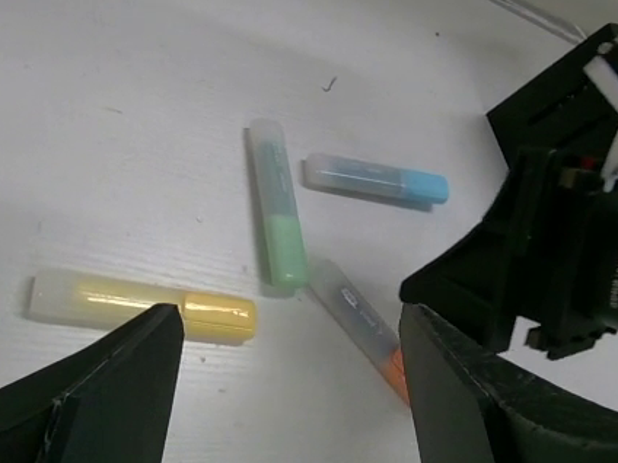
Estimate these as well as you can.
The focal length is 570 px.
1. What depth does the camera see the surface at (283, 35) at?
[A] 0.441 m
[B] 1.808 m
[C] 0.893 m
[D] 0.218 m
[A] 0.441 m
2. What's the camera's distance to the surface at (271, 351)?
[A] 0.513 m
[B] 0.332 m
[B] 0.332 m
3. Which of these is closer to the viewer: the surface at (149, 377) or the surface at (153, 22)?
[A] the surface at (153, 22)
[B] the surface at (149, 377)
[B] the surface at (149, 377)
